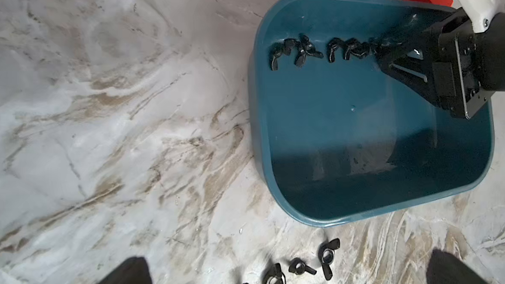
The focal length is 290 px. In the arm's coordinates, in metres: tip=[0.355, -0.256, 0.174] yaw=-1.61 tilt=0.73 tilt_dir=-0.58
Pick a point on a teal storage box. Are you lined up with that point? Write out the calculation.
Teal storage box: pixel (328, 126)
Spot straight below the gripper: (209, 197)
Offset right in the picture ≈ 0.111 m
Offset up in the picture ≈ 0.056 m
Picture right, in the arm's axes = (cos(yaw), sin(yaw)) = (cos(-1.61), sin(-1.61)) = (-0.039, -0.999)
Picture up, in the arm's axes = (-sin(yaw), cos(yaw)) = (0.999, -0.039)
Move = offset right · picture right + offset up · picture up = 0.111 · (-0.039, -0.999) + 0.056 · (0.999, -0.039) = (0.052, -0.113) m
Goal = tip + move = (0.355, -0.256) + (0.052, -0.113) = (0.407, -0.369) m
Distance to move = √(0.052² + (-0.113)²) = 0.124 m
Lined up (within 0.02 m)? 0.124 ≥ 0.02, so no
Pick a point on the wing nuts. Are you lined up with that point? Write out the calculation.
Wing nuts: pixel (301, 52)
Spot straight below the gripper: (209, 197)
Offset right in the picture ≈ 0.078 m
Offset up in the picture ≈ 0.120 m
Picture right, in the arm's axes = (cos(yaw), sin(yaw)) = (cos(-1.61), sin(-1.61)) = (-0.039, -0.999)
Picture up, in the arm's axes = (-sin(yaw), cos(yaw)) = (0.999, -0.039)
Move = offset right · picture right + offset up · picture up = 0.078 · (-0.039, -0.999) + 0.120 · (0.999, -0.039) = (0.117, -0.083) m
Goal = tip + move = (0.355, -0.256) + (0.117, -0.083) = (0.472, -0.339) m
Distance to move = √(0.117² + (-0.083)²) = 0.143 m
Lined up (within 0.02 m)? 0.143 ≥ 0.02, so no
